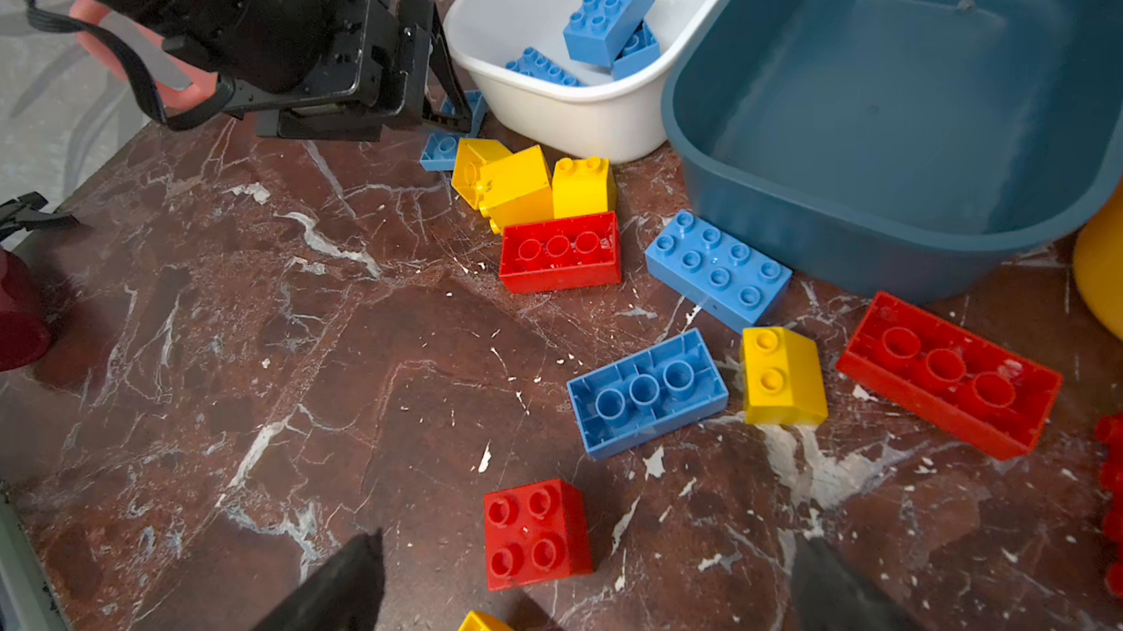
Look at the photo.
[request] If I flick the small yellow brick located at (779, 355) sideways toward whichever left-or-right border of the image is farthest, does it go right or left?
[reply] Left.
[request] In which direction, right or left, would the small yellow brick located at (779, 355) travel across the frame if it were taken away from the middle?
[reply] Right.
